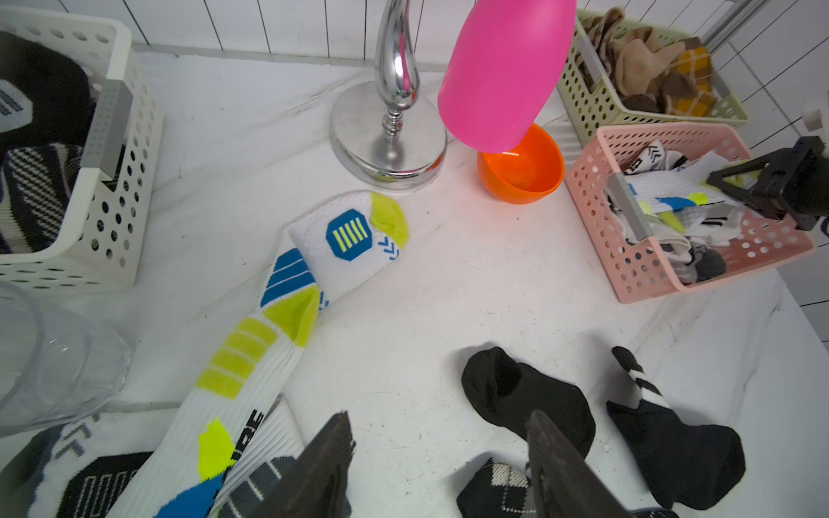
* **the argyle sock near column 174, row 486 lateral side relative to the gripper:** Left.
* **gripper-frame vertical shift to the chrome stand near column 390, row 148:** 4.3 cm up.
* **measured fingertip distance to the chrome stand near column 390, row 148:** 31.1 cm.
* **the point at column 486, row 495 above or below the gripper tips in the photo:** Below.
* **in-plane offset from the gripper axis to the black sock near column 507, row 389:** 7.5 cm right / 14.0 cm down.
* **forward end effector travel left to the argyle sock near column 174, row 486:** 4.4 cm.
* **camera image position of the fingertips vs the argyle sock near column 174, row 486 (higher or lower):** Higher.
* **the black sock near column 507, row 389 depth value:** 27.7 cm.
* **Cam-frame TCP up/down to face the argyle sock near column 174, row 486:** Down.
